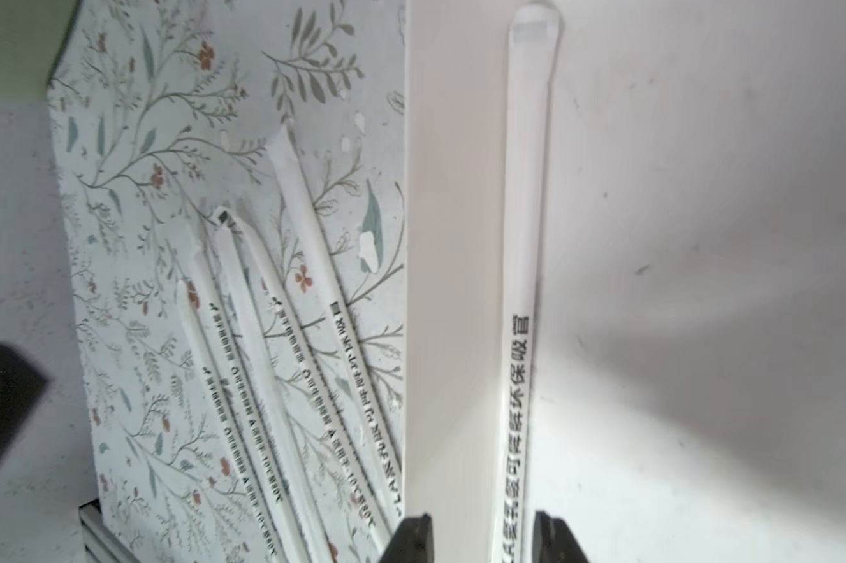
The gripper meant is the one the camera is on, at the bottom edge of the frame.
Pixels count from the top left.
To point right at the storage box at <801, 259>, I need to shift 0.075 m to the right and 0.051 m up.
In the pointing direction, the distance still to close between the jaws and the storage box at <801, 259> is 0.033 m.
